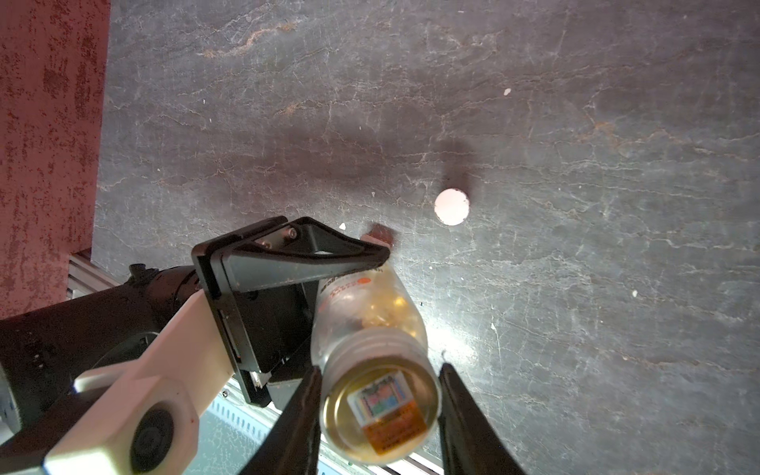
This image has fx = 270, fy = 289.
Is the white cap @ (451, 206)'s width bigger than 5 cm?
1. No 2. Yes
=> 1
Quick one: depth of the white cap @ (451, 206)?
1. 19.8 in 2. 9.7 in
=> 2
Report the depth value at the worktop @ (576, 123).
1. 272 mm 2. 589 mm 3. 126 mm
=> 1
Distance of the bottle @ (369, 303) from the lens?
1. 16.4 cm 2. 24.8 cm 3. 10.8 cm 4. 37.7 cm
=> 3
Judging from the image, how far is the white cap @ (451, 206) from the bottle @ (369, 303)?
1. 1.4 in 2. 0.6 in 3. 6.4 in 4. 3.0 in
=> 3
